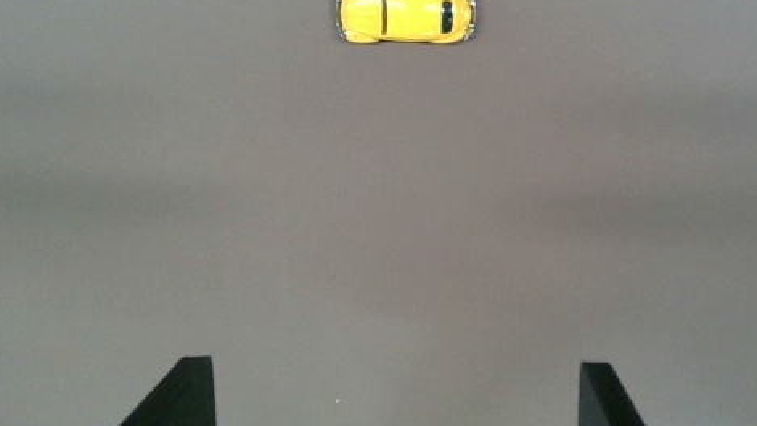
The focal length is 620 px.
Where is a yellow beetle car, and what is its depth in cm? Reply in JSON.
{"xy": [372, 10], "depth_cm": 49.0}
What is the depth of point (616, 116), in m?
0.548
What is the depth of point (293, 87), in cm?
53.7
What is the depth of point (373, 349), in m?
0.616
